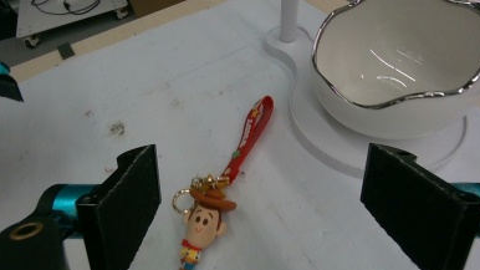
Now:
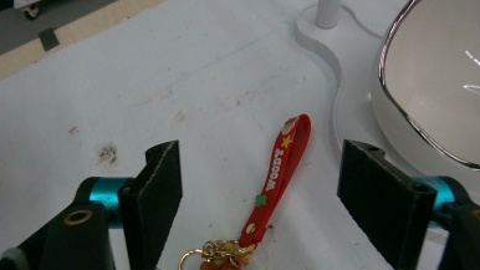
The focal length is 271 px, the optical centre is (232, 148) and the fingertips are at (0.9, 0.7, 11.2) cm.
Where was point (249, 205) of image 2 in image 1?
[227, 158]
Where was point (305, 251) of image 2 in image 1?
[267, 187]
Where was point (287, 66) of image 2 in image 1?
[259, 68]
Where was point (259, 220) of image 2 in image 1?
[233, 165]
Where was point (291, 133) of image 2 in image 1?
[258, 108]
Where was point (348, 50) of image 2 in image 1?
[302, 55]
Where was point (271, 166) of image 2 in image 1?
[244, 131]
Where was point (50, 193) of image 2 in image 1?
[69, 157]
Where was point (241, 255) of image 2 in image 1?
[220, 186]
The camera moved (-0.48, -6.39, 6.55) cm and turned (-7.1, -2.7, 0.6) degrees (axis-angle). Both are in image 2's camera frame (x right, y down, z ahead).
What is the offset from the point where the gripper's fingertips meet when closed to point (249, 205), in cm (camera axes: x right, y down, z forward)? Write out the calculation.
Same point in image 1: (227, 158)
Lens distortion: small
Corrected for the turn = (227, 158) rotated by (7.1, 2.7, -0.6) degrees = (240, 124)
Disparity in y = 124 − 205 = -81 px
Pixels from centre = 124 − 148 = -24 px
Depth = (focal length × move down − pixels from centre × move ahead) / disparity = (271 × (-6.39) − (-24) × 6.55) / (-81) = (-1731.69 − (-157.2)) / (-81) = -1574.49 / (-81) = 19.4 cm
Right of the camera = (x − centre x) × depth / focal length = (249 − 232) × 19.4 / 271 = 1.2 cm
Down from the camera = (y − centre y) × depth / focal length = (205 − 148) × 19.4 / 271 = 4.1 cm
From the fingertips = (right, down, depth) − fingertips = (1.2, 4.1, 19.4) − (0.9, 0.7, 11.2) = (0.3, 3.4, 8.2) cm
Would the fingertips close on that exact spot? no
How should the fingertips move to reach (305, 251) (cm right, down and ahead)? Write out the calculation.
Same point in image 1: (267, 187)
Lens distortion: small
Corrected for the turn = (267, 187) rotated by (7.1, 2.7, -0.6) degrees = (280, 153)
Disparity in y = 153 − 251 = -98 px
Pixels from centre = 153 − 148 = 5 px
Depth = (focal length × move down − pixels from centre × move ahead) / disparity = (271 × (-6.39) − 5 × 6.55) / (-98) = (-1731.69 − 32.75) / (-98) = -1764.44 / (-98) = 18.0 cm
Right of the camera = (x − centre x) × depth / focal length = (305 − 232) × 18.0 / 271 = 4.8 cm
Down from the camera = (y − centre y) × depth / focal length = (251 − 148) × 18.0 / 271 = 6.8 cm
From the fingertips = (right, down, depth) − fingertips = (4.8, 6.8, 18.0) − (0.9, 0.7, 11.2) = (3.9, 6.1, 6.8) cm
Would the fingertips close on that exact spot? no
